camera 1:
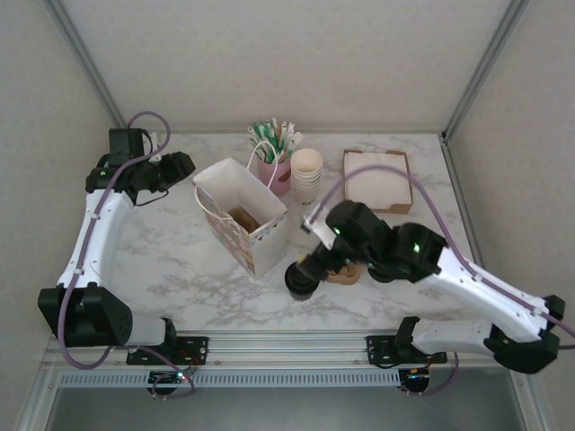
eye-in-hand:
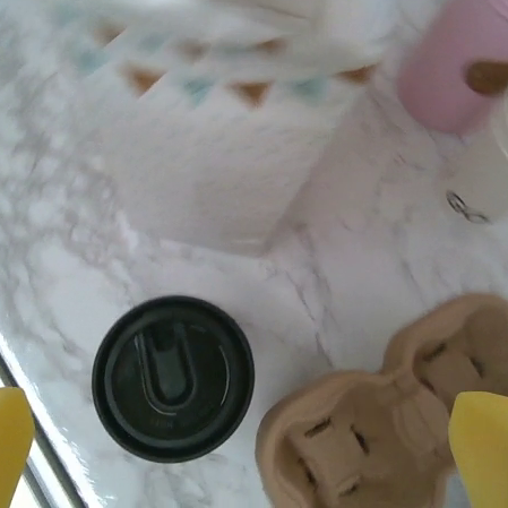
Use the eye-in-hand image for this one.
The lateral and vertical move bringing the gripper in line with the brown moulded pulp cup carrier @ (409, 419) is 10.5 cm to the right and 15.0 cm down.
